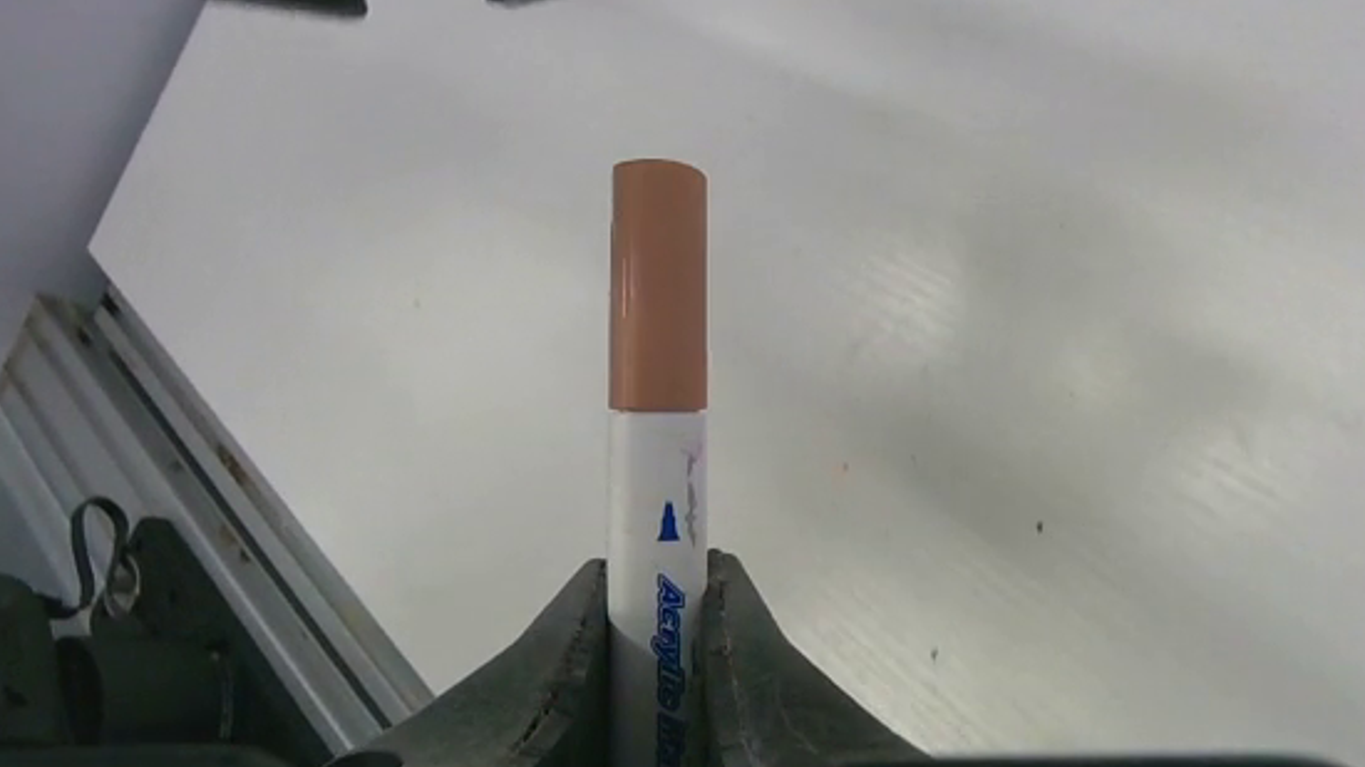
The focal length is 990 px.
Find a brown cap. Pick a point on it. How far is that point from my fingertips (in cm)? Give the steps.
Where the fingertips would meet: at (662, 581), depth ≈ 14.9 cm
Brown cap: at (661, 197), depth ≈ 12.1 cm
Forward = object depth - fingertip depth = 12.1 - 14.9 = -2.8 cm
Right of the fingertips ≈ 0.1 cm
Down from the fingertips ≈ -5.1 cm
Total distance = √(forward² + right² + down²) = √((-2.8)² + 0.1² + (-5.1)²) = 5.8 cm
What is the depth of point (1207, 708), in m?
0.231
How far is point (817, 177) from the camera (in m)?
0.307
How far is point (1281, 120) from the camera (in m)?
0.240
